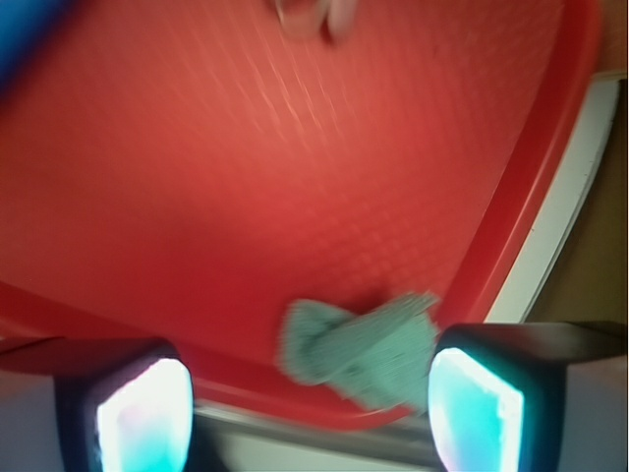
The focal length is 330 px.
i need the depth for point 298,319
16.8 centimetres.
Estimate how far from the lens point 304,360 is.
16.7 centimetres.
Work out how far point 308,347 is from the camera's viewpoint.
16.7 centimetres.
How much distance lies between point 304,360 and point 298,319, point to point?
2.2 centimetres.
